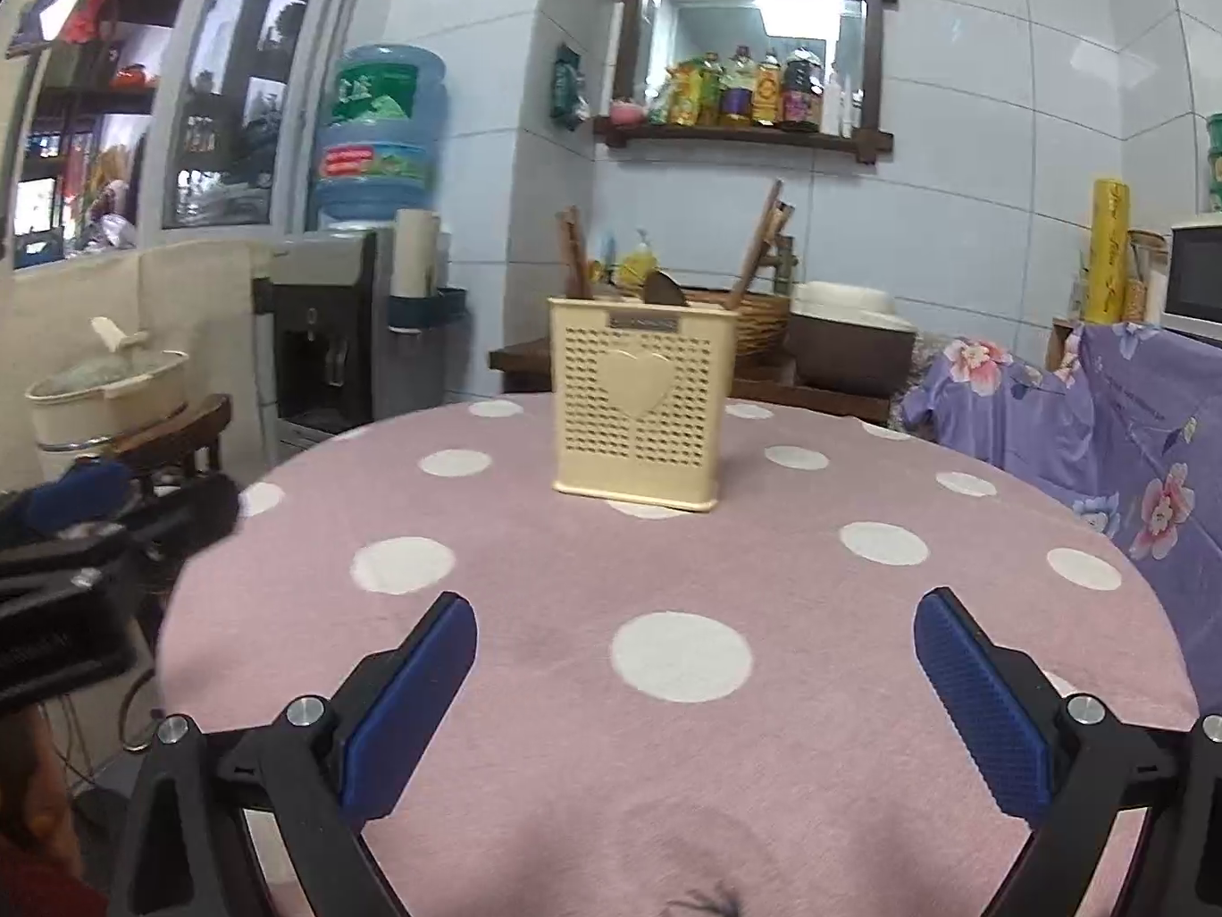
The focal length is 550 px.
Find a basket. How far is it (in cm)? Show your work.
Pixel: (638, 374)
Opposite edges: (555, 396), (721, 411)
Span in pixels = √((721 − 555)² + (411 − 396)²) = 167 px
Actual span ≈ 12.9 cm
Depth = focal length × actual span / span in pixels = 550 × 12.9 / 167 = 42.5 cm
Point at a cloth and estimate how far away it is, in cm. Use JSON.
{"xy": [697, 721], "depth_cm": 21.4}
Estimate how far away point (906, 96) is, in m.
1.141
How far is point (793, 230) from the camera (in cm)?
131.2
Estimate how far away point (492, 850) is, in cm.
13.7
